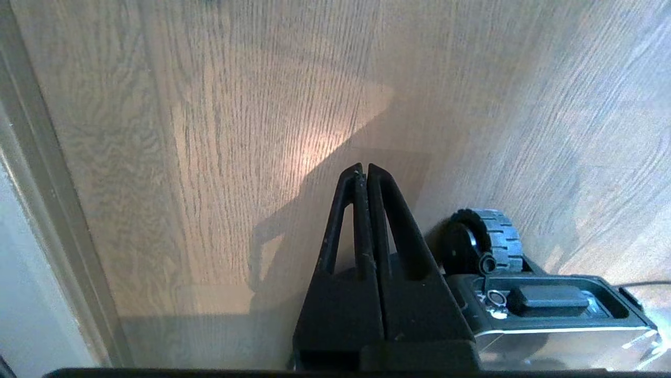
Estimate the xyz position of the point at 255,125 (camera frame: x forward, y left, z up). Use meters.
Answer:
(0.458, 0.109, 0.092)

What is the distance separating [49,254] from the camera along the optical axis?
17.64 inches

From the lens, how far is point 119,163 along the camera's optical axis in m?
0.468

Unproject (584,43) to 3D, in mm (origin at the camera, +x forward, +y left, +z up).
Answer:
(450, -329, 199)

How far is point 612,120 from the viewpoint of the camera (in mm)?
529

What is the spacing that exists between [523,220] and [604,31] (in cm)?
32.4

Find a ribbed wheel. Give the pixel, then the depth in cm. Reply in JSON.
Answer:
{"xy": [485, 241], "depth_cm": 49.8}

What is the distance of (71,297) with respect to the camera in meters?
0.498

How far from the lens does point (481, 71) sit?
0.452 m

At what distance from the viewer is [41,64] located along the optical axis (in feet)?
1.259

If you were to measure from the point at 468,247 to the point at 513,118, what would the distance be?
7.95 inches

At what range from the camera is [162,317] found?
0.654 m

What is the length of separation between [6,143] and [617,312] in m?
0.732

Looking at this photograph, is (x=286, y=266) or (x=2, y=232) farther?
(x=286, y=266)

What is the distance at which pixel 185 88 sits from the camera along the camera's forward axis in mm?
420

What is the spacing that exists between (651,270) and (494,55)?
0.748 m

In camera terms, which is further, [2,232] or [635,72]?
[635,72]

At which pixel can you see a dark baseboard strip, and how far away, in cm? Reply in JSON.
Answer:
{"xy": [36, 174], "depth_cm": 40.7}

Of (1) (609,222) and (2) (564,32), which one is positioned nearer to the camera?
(2) (564,32)
